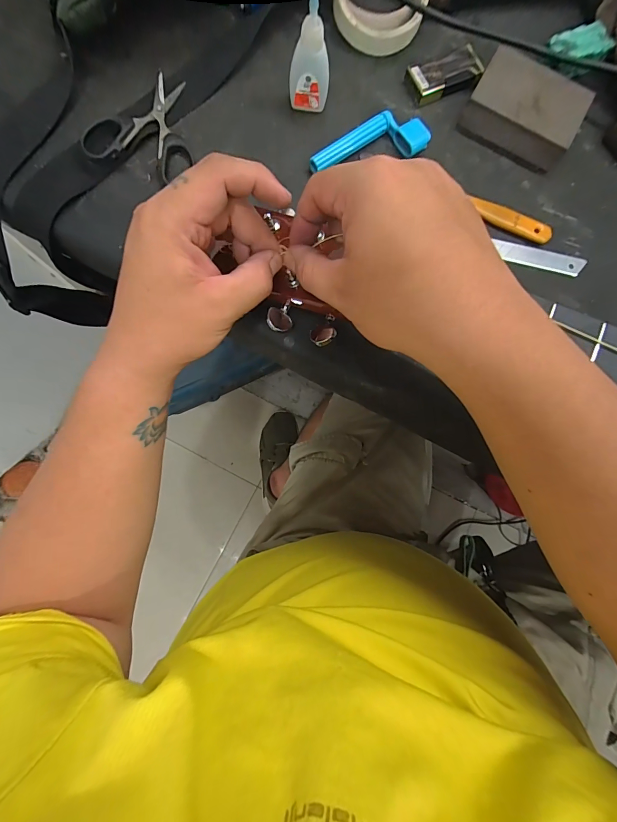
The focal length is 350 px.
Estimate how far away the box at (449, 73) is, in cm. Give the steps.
Opposite edges: (411, 88), (481, 61)
True span ≈ 7.1 cm
Span in the image = sqrt((481 - 411)^2 + (88 - 61)^2) = 75 px
Distance = focal length * true span / span in the image = 350 * 7.1 / 75 = 33.1 cm
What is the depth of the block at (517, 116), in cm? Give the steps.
Opposite edges: (477, 83), (575, 137)
True span ≈ 10.5 cm
Span in the image = sqrt((575 - 477)^2 + (137 - 83)^2) = 112 px
Distance = focal length * true span / span in the image = 350 * 10.5 / 112 = 32.8 cm
